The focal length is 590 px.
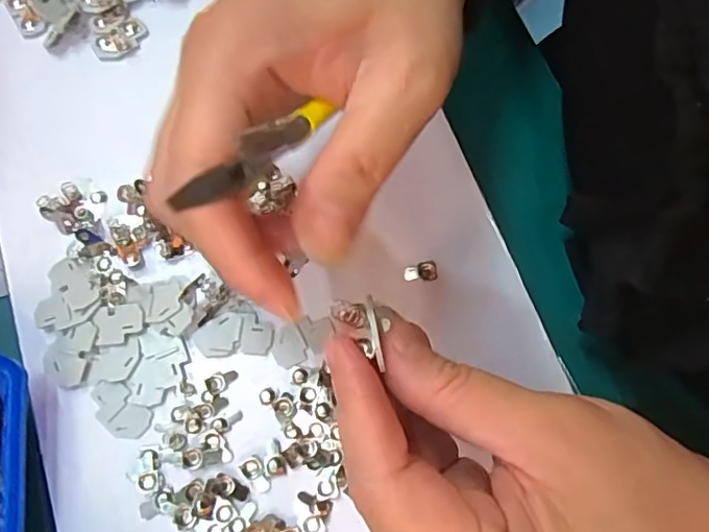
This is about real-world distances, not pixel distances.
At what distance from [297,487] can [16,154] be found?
0.195m

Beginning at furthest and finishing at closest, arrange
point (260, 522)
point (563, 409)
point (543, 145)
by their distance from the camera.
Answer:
1. point (543, 145)
2. point (260, 522)
3. point (563, 409)

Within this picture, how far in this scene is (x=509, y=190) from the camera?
0.283 metres

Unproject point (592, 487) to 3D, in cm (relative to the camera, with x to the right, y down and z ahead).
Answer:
(5.9, 5.5, 14.5)

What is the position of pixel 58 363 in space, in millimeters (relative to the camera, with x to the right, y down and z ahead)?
(-119, 39, 238)

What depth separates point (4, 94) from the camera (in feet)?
0.913

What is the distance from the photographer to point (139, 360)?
9.40 inches

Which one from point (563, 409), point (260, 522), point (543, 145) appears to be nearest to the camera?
point (563, 409)

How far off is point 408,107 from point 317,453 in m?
0.139

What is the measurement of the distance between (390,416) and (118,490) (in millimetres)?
134

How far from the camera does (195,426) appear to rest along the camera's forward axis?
9.19 inches

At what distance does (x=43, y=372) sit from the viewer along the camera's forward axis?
0.782 feet

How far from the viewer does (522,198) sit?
28.2cm

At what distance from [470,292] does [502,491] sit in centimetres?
10.9

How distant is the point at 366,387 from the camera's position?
0.154 meters

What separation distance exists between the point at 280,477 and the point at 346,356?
0.094 meters

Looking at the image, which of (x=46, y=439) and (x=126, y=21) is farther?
(x=126, y=21)

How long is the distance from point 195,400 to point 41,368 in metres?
0.065

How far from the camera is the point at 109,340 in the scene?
0.787 ft

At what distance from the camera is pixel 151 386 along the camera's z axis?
0.775 ft

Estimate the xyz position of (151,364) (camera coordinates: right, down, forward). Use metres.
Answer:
(-0.082, 0.040, 0.238)

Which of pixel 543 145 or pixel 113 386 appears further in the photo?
pixel 543 145

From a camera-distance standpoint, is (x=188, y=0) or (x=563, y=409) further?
(x=188, y=0)
